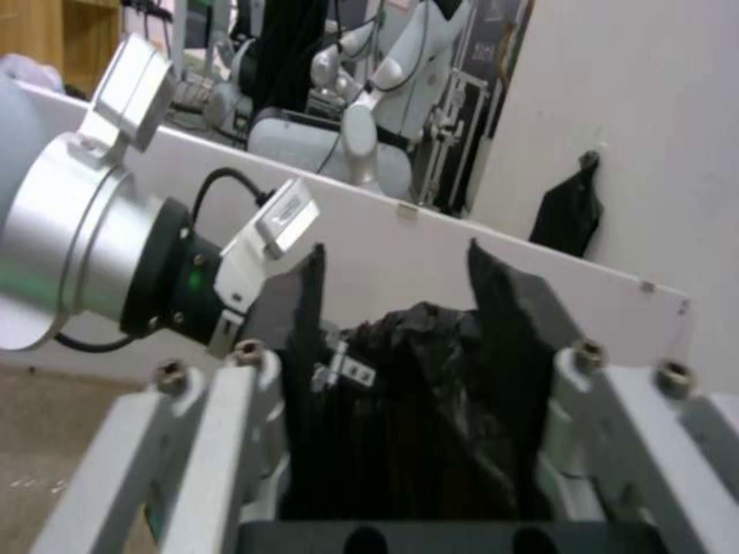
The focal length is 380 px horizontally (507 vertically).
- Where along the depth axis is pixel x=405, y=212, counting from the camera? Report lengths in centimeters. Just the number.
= 74.1
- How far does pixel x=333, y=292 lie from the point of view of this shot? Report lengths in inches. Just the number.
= 31.1
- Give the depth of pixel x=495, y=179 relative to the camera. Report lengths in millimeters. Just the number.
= 2030
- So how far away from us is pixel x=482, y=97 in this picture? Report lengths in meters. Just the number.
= 2.652
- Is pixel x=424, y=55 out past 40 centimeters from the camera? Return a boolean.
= True
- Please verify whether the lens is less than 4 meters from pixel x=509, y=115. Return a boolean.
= True
